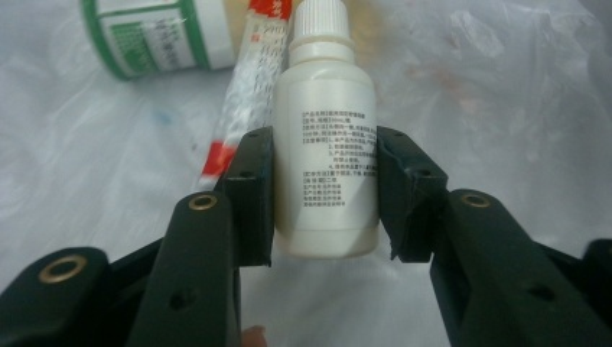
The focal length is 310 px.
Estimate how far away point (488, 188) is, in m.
0.150
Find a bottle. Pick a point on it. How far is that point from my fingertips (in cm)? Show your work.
Where the fingertips would meet: at (320, 160), depth ≈ 10.8 cm
Bottle: at (324, 117), depth ≈ 9.4 cm
Forward = object depth - fingertip depth = 9.4 - 10.8 = -1.4 cm
Right of the fingertips ≈ 0.1 cm
Down from the fingertips ≈ -1.2 cm
Straight-line distance = √(forward² + right² + down²) = √((-1.4)² + 0.1² + (-1.2)²) = 1.8 cm
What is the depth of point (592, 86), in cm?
18.0
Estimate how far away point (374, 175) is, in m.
0.098
